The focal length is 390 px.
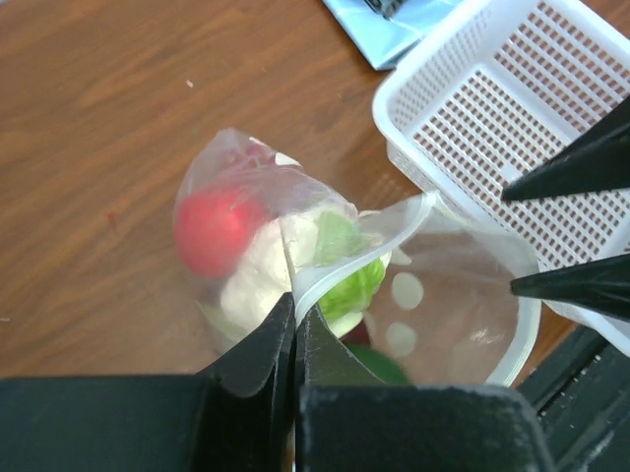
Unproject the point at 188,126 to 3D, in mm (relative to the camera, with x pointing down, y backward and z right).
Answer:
(-127, -429, -149)

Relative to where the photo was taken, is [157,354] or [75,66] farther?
[75,66]

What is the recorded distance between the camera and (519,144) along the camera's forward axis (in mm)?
467

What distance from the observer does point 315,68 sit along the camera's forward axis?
46.4 centimetres

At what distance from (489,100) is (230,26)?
332 millimetres

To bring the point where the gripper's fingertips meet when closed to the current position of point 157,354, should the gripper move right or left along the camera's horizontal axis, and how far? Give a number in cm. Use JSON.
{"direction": "left", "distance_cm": 15.4}

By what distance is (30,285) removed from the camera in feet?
1.24

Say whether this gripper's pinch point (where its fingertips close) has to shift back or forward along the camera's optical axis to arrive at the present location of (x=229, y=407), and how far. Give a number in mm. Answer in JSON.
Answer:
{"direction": "back", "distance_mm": 108}

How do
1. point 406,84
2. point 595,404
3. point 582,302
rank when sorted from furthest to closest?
point 595,404, point 406,84, point 582,302

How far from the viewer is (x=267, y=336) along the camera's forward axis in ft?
0.33

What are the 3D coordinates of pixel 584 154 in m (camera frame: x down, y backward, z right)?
(-0.043, -0.191, 0.133)

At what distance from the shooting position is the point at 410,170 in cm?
40.4

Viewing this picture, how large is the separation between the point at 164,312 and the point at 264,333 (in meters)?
0.32

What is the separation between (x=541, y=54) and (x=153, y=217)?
1.557 feet

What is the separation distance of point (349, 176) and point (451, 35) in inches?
6.81

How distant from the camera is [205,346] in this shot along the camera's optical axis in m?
0.38

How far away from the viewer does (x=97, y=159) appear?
1.346ft

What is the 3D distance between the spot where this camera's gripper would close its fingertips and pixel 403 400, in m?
0.12

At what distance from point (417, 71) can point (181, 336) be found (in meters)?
0.35

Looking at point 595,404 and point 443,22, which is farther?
point 595,404

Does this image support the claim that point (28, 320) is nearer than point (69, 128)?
Yes

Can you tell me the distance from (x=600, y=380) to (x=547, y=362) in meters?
0.06

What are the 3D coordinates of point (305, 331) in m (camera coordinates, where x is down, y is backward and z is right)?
(0.026, -0.107, -0.004)

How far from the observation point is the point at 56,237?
38.9 cm

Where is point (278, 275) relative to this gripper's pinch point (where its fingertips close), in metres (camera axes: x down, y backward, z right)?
(-0.004, -0.061, -0.015)

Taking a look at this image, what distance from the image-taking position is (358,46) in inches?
18.01

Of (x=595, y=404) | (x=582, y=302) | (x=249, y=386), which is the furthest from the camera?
(x=595, y=404)
